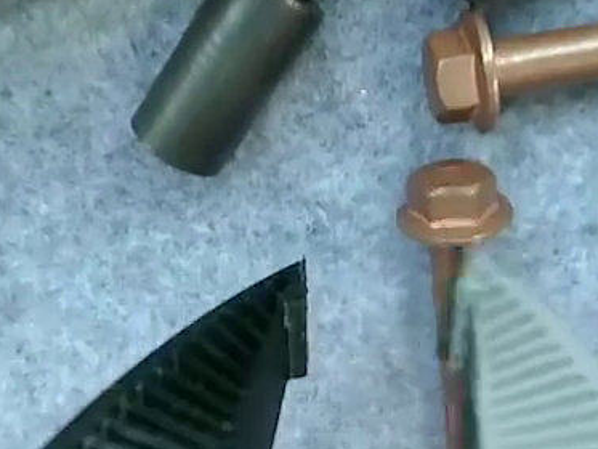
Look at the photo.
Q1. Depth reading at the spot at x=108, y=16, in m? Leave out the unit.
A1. 0.126

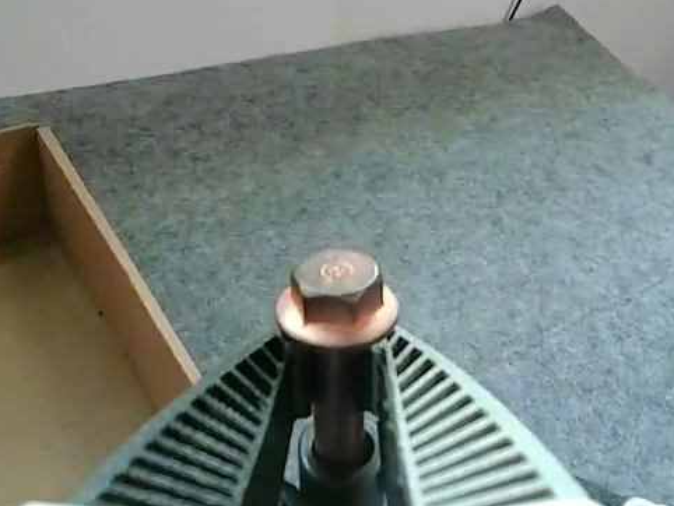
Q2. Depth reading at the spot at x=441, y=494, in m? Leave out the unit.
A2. 0.083

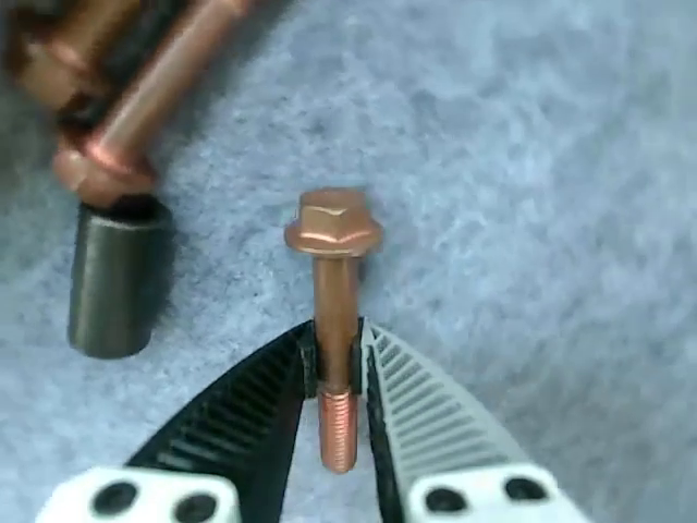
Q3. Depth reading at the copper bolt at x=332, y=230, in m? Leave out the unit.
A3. 0.094

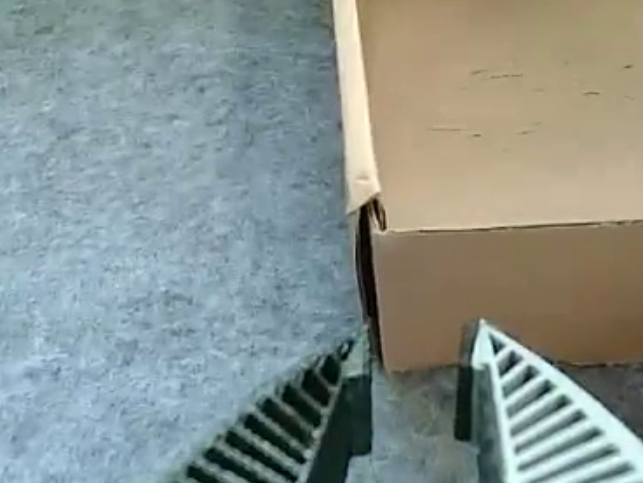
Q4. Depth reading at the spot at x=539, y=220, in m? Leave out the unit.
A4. 0.224

